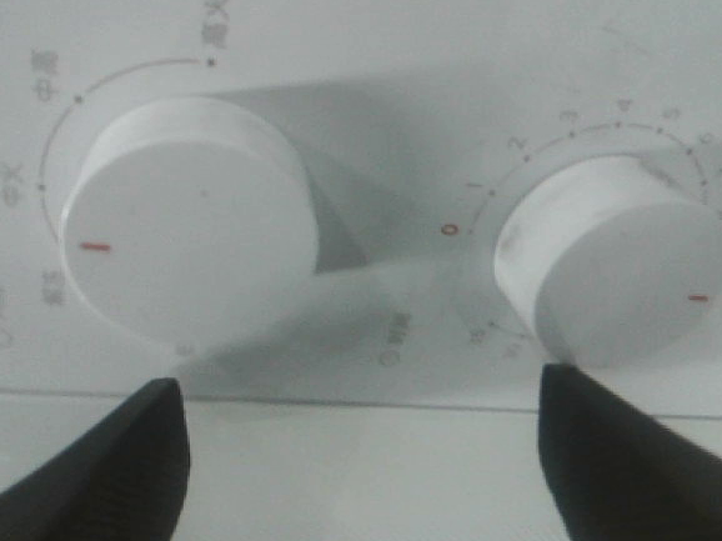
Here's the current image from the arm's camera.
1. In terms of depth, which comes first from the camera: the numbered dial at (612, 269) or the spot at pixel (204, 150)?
the spot at pixel (204, 150)
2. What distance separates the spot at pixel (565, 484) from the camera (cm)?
10.8 cm
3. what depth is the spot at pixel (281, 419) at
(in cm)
14.5 cm
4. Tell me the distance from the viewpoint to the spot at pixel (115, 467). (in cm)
9.4 cm
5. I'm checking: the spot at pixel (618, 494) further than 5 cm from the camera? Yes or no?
yes
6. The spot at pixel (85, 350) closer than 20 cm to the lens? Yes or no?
yes
